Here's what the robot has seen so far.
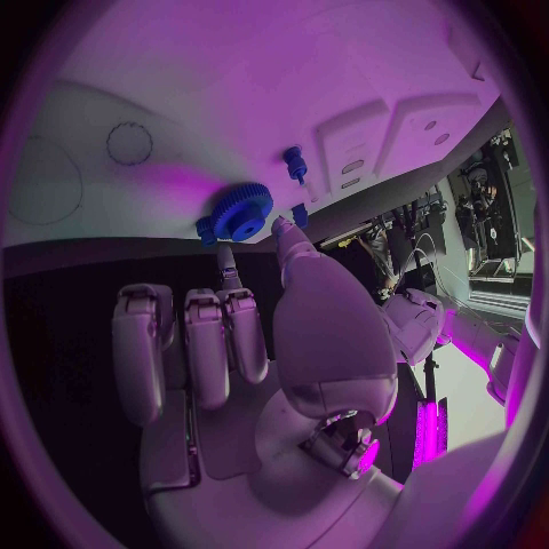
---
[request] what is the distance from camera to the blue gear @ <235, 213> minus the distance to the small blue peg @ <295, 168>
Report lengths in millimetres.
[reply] Roughly 27 mm
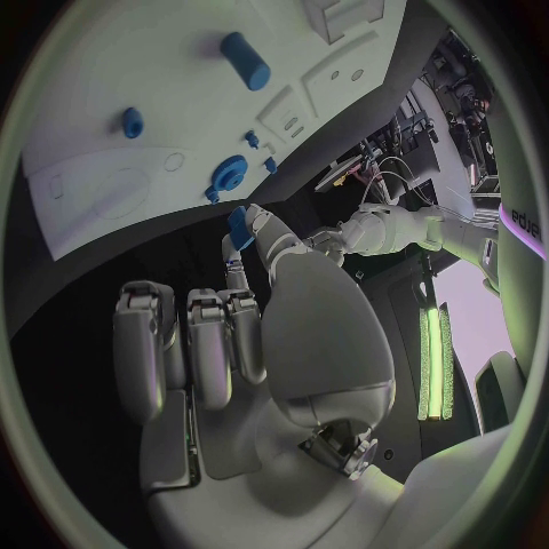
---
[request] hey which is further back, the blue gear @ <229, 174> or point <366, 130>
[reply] Point <366, 130>
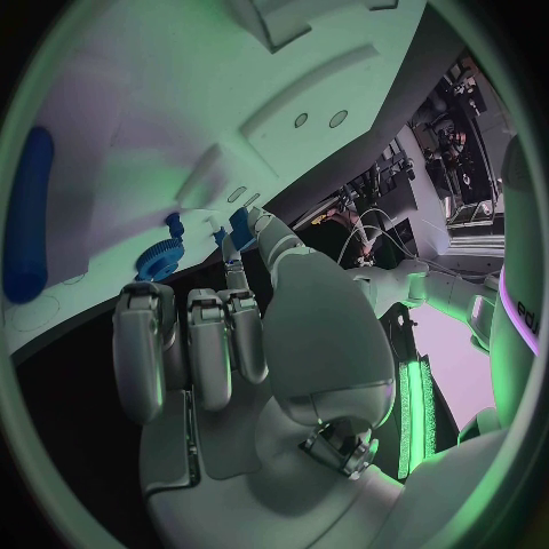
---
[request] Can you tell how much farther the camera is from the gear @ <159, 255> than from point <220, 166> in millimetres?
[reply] Roughly 42 mm
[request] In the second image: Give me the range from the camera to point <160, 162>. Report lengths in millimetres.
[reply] Roughly 115 mm
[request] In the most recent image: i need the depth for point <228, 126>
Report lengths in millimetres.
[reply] Roughly 77 mm
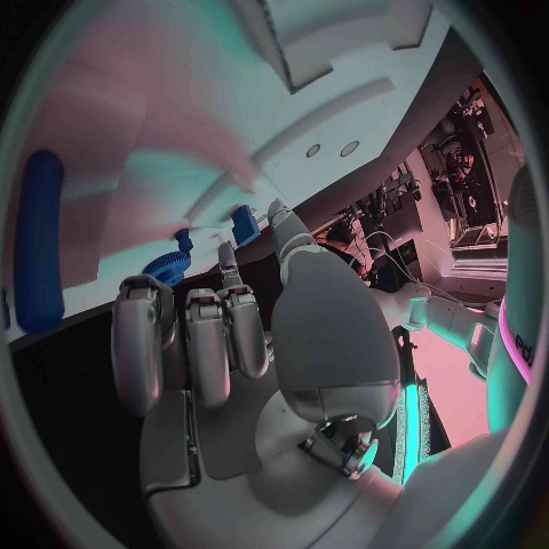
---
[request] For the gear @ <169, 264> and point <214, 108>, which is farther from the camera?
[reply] The gear @ <169, 264>
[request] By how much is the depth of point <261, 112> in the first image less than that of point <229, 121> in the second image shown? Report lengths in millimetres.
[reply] 68 mm
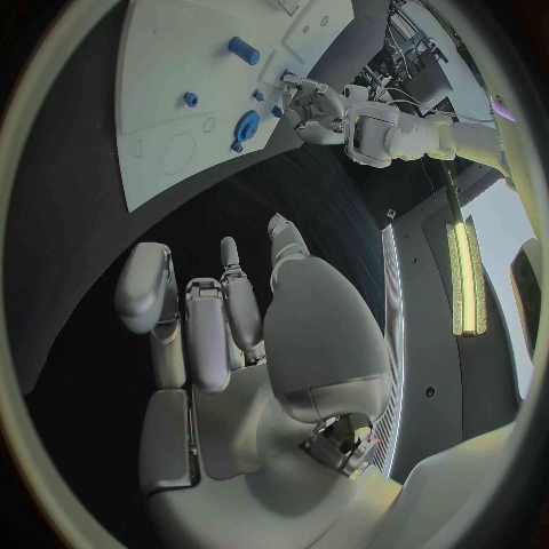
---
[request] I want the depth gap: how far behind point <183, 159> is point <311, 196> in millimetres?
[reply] Roughly 1140 mm
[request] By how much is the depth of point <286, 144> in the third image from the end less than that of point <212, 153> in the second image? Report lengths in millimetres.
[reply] 44 mm
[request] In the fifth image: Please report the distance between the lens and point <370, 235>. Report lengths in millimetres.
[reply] Roughly 2019 mm
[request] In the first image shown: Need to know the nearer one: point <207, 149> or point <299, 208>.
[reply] Point <207, 149>
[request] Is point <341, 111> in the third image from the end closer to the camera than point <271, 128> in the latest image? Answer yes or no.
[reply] Yes
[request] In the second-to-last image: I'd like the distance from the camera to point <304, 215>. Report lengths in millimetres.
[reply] Roughly 326 mm
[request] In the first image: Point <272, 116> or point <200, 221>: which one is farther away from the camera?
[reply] Point <200, 221>
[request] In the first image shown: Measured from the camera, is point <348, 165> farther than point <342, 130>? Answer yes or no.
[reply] Yes
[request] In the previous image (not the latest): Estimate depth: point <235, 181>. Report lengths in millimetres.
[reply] Roughly 97 mm
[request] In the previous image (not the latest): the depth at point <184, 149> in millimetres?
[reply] Roughly 59 mm
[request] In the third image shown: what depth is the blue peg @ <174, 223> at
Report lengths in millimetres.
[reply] Roughly 119 mm
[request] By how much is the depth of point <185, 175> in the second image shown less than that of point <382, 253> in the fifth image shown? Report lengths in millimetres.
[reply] 2007 mm
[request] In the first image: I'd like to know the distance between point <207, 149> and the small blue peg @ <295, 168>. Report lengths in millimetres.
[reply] Roughly 58 mm
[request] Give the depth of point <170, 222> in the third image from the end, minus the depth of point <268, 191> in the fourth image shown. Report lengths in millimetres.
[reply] -24 mm
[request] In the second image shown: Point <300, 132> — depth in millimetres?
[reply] Roughly 218 mm
